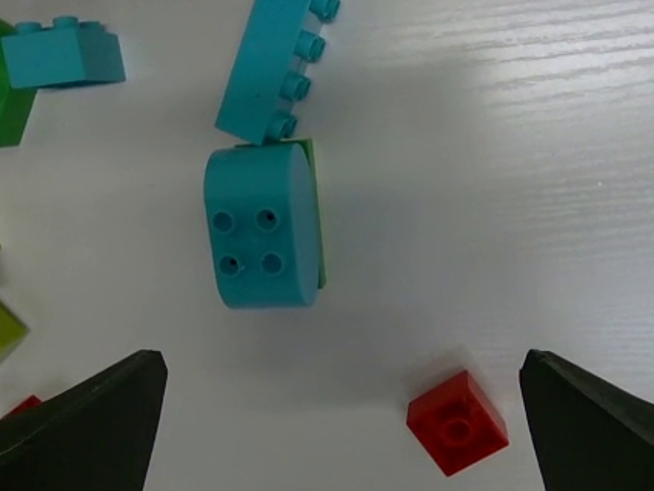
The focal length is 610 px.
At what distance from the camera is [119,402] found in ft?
0.392

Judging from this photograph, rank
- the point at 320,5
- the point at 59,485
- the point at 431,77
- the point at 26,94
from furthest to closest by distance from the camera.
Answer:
the point at 26,94, the point at 431,77, the point at 320,5, the point at 59,485

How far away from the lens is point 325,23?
23.8 centimetres

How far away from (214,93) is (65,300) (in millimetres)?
125

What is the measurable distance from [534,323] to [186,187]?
0.162 metres

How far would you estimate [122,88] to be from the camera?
10.36 inches

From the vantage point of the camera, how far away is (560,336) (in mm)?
254

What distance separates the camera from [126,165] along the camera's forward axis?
27.1 centimetres

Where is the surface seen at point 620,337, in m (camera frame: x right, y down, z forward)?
(0.125, 0.039, 0.249)

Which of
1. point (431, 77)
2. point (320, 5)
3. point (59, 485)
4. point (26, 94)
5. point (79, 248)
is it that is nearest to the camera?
point (59, 485)

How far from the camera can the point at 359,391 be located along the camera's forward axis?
0.277 m

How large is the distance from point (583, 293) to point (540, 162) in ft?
0.191

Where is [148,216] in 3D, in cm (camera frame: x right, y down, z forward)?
(-8.0, -1.3, 27.5)

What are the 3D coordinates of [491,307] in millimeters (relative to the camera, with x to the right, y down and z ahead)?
(71, 27, 256)

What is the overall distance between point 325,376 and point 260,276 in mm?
80

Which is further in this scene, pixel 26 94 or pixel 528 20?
pixel 26 94

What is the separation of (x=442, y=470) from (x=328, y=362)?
6.9 cm

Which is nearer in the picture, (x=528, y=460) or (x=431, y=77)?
(x=431, y=77)

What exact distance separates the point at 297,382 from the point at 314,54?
0.145 m

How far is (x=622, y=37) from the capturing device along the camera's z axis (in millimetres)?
222

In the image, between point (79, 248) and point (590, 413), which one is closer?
point (590, 413)

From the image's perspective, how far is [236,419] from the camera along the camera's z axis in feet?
0.962

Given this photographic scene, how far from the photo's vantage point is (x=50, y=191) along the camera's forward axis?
281 millimetres
